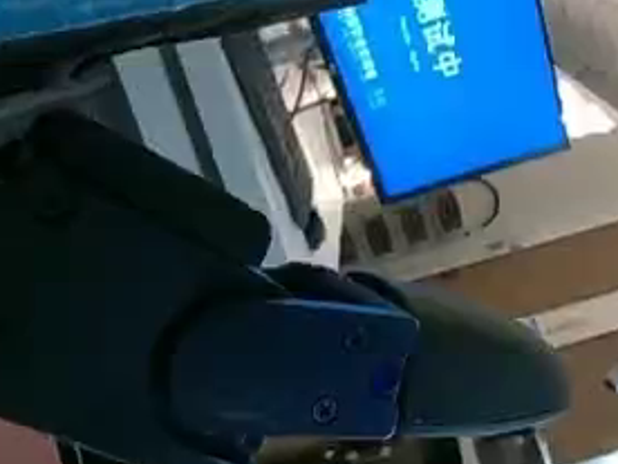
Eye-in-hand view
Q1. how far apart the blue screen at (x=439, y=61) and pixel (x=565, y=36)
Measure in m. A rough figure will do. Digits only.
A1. 4.0

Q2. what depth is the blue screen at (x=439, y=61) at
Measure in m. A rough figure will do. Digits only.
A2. 1.4

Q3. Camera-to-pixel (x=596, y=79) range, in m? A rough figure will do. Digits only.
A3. 5.1

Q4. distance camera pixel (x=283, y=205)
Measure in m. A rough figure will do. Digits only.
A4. 1.3

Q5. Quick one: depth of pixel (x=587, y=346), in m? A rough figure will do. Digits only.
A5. 3.6

